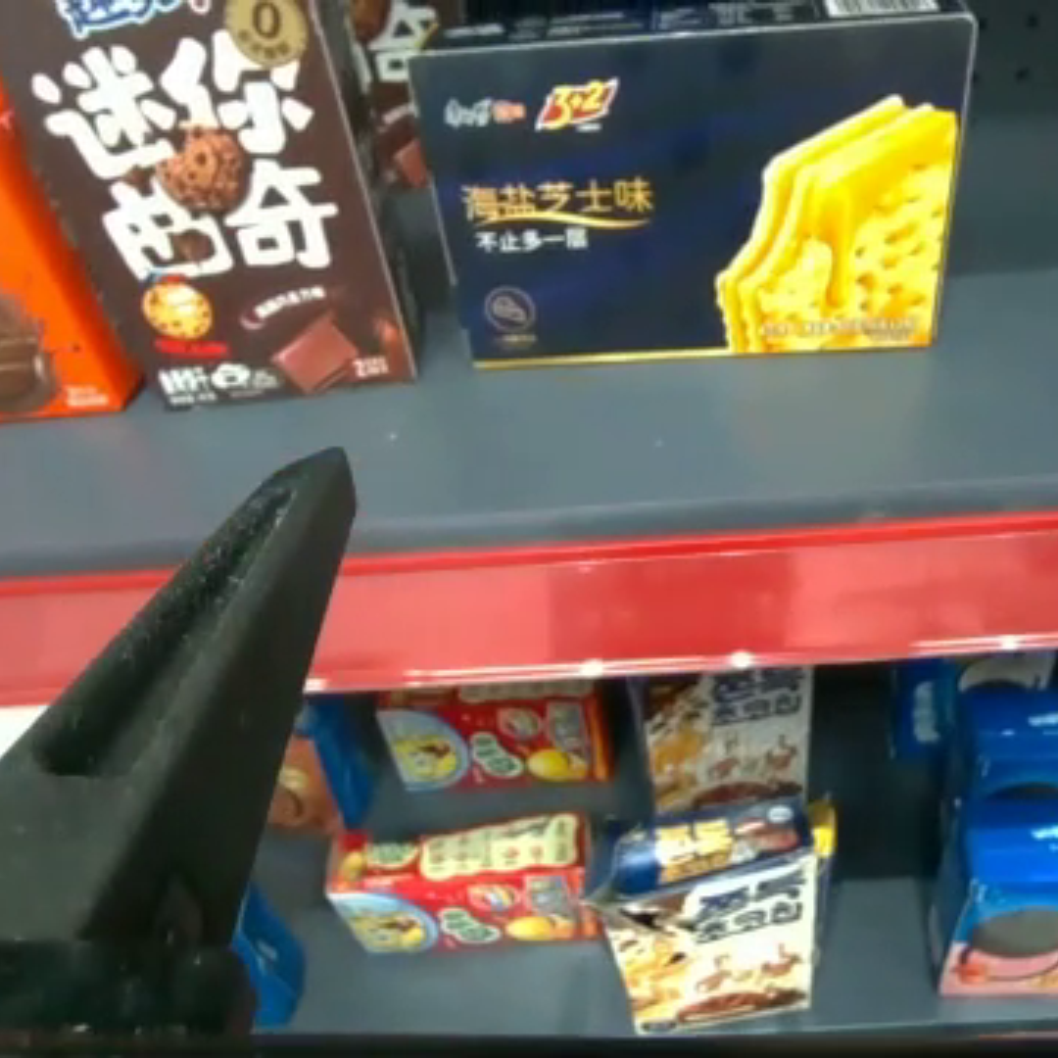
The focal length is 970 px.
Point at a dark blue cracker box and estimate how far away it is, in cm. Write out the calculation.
Location: (695, 177)
Opposite edges: (432, 192), (957, 170)
Size in the image = sqrt((957 - 432)**2 + (192 - 170)**2) = 525 px
True size ~ 15.8 cm
Distance = focal length * true size / size in the image = 970 * 15.8 / 525 = 29.2 cm
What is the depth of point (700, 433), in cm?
30.1
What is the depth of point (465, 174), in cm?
28.8
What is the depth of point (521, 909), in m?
0.571
